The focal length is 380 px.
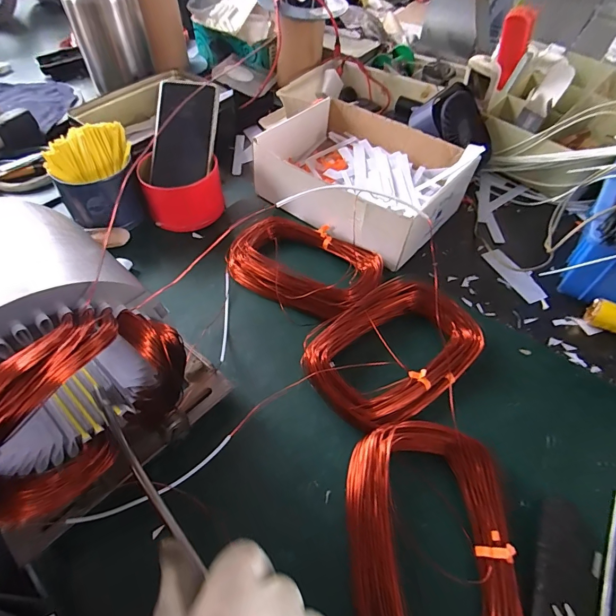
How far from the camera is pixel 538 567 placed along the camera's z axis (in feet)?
0.925

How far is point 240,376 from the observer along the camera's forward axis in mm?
378

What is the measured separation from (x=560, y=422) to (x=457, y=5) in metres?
0.783

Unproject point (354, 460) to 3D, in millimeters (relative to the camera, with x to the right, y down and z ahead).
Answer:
(39, 132, 324)

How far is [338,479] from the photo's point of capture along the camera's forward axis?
0.323 metres

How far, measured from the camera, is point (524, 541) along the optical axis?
11.68 inches

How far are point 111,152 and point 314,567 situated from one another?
0.509 metres

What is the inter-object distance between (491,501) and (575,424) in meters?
0.136

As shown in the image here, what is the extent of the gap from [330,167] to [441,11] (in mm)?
472

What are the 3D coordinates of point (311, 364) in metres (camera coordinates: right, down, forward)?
(0.002, 0.058, 0.378)

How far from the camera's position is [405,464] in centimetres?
32.7

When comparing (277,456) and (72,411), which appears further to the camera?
(277,456)

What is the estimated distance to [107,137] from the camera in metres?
0.474

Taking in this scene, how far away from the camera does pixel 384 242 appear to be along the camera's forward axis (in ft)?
1.521

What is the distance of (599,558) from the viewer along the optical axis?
300mm

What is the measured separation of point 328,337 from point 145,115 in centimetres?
52.5

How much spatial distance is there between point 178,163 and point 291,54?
0.375 meters

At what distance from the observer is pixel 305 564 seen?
0.899 feet

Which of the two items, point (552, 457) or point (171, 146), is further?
point (171, 146)

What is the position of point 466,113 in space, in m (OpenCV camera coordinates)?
(0.223, -0.275, 0.578)

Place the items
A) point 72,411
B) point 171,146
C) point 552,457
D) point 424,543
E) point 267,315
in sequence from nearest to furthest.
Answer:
point 72,411 < point 424,543 < point 552,457 < point 267,315 < point 171,146

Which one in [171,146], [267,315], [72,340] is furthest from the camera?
[171,146]
